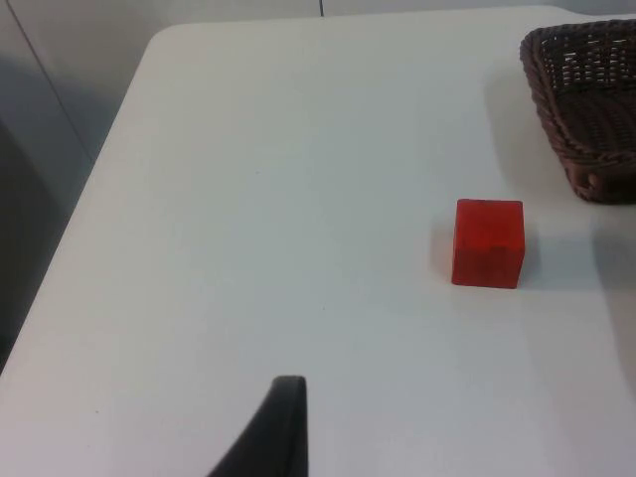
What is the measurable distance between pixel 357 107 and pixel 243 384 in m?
0.325

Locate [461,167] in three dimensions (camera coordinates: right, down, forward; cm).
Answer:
(12.9, -7.6, 56.3)

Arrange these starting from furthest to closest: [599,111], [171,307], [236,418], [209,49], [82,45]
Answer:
[82,45]
[209,49]
[599,111]
[171,307]
[236,418]

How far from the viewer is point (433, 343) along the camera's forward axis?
449 millimetres

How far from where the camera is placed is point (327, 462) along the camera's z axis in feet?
1.314

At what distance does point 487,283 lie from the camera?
0.472 metres

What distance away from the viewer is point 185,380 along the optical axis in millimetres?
449

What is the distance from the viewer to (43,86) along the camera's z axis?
865 mm

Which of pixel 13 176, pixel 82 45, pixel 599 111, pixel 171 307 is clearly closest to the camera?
pixel 171 307

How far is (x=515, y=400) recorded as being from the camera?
16.35 inches

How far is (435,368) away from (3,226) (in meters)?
0.935

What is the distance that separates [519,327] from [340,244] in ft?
0.518

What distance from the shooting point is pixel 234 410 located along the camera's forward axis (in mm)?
430

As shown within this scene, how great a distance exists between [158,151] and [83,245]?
0.130m

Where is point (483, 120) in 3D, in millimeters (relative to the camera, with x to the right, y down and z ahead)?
(159, -126, 602)

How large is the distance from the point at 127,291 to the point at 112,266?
0.033 metres

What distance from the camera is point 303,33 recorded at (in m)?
0.737

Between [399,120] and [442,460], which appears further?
[399,120]

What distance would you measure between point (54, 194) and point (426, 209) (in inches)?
29.30

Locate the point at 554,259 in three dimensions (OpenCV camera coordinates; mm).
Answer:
(184, 8, 487)

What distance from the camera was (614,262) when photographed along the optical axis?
47.9cm

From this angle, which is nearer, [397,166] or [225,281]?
[225,281]

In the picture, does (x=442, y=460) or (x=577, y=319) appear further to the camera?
(x=577, y=319)
